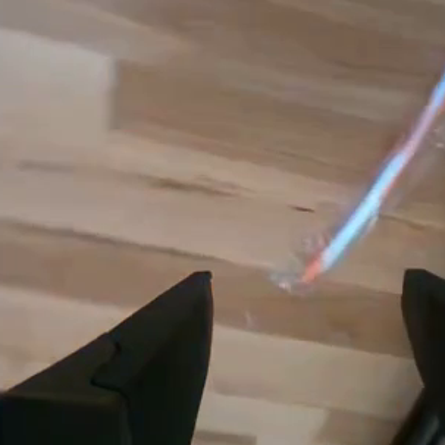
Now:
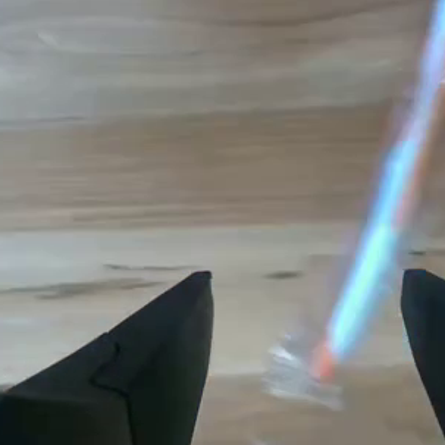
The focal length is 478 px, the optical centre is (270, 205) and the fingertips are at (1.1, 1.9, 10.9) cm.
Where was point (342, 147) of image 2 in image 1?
[360, 144]
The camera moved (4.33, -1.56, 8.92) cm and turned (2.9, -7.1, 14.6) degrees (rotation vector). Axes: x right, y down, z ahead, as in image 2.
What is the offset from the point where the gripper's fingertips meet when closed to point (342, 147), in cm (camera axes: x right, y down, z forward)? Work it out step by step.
In image 1: (360, 144)
Lens distortion: small
Corrected for the turn = (360, 144) rotated by (-2.9, 7.1, -14.6) degrees = (406, 138)
Parallax in x = 406 − 342 = 64 px
Pixels from centre = 406 − 270 = 136 px
Depth = (focal length × move right − pixels from centre × move ahead) / parallax = (478 × 4.33 − 136 × 8.92) / 64 = (2069.74 − 1213.12) / 64 = 856.62 / 64 = 13.4 cm
Right of the camera = (x − centre x) × depth / focal length = (342 − 270) × 13.4 / 478 = 2.0 cm
Down from the camera = (y − centre y) × depth / focal length = (147 − 205) × 13.4 / 478 = -1.6 cm
Offset = (right, down, depth) − fingertips = (2.0, -1.6, 13.4) − (1.1, 1.9, 10.9) = (0.9, -3.5, 2.5) cm
Would the fingertips close on that exact spot? no
